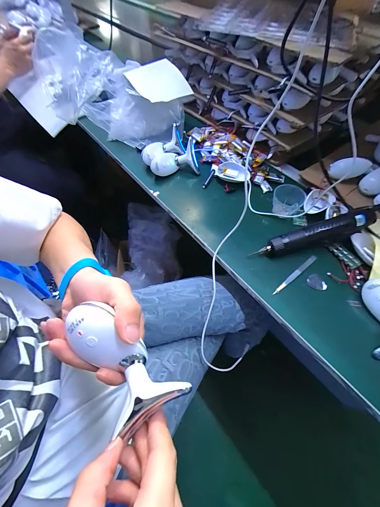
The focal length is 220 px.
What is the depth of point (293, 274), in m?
0.403
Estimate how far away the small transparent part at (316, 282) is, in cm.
40.0
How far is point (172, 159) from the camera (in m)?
0.510
